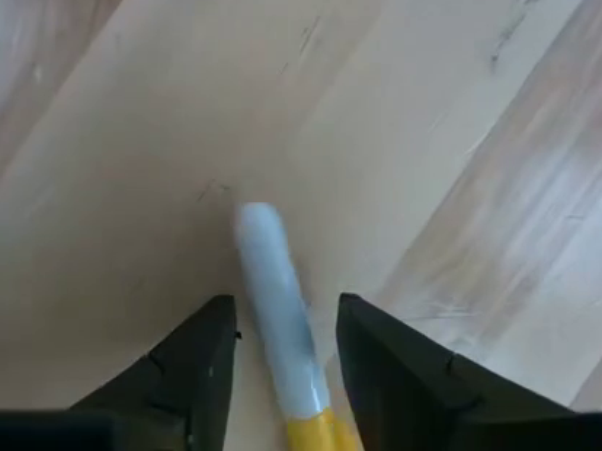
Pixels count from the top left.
<question>sideways offset the marker located at (x=278, y=319) vs gripper
Measure in cm. Just the number. Count right as positive.</question>
<answer>-0.3</answer>
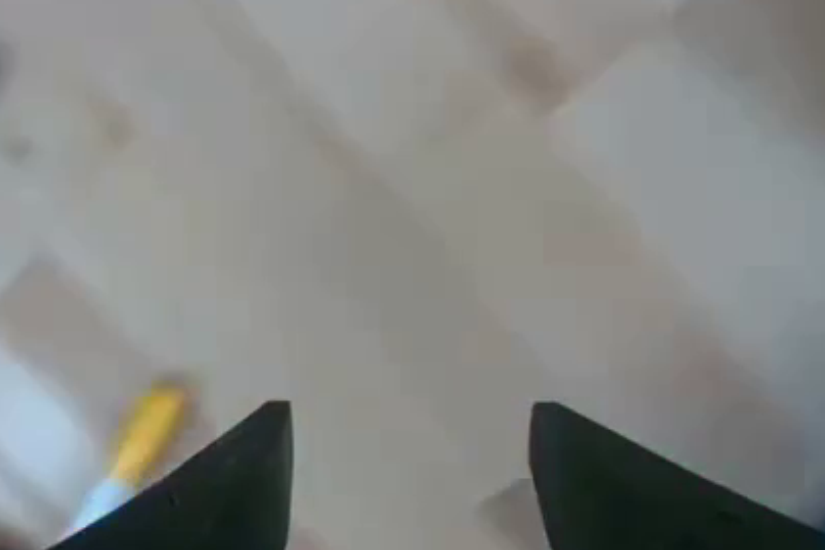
<question>sideways offset the yellow-capped marker located at (x=133, y=452) vs gripper
Measure in cm. Just the number. Use signs: + is right.</question>
<answer>-8.0</answer>
